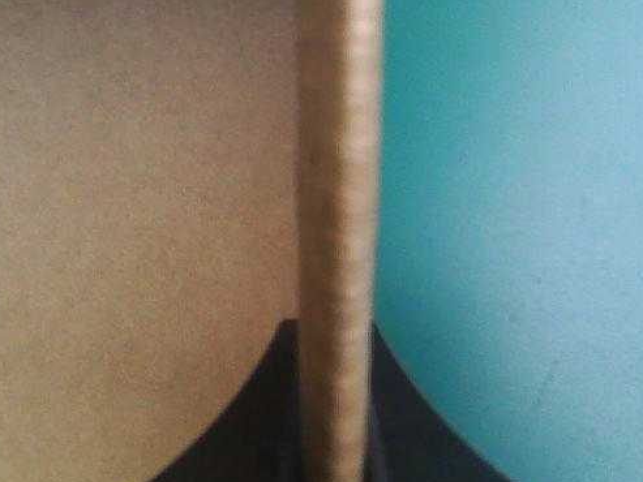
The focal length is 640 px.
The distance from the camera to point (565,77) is 35.0cm.
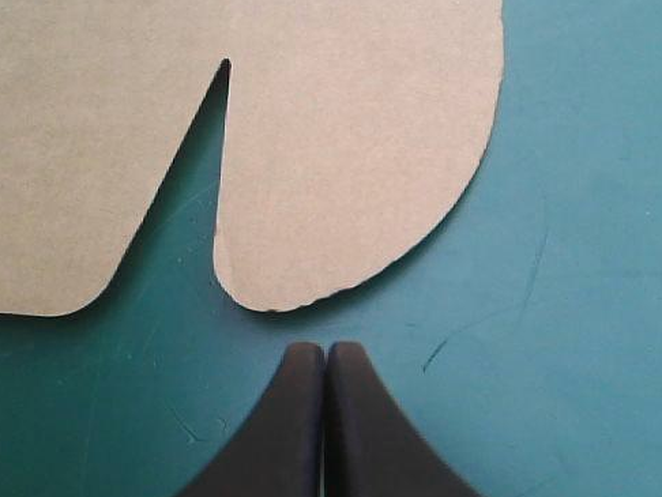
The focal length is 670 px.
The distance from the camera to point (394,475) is 7.9cm.
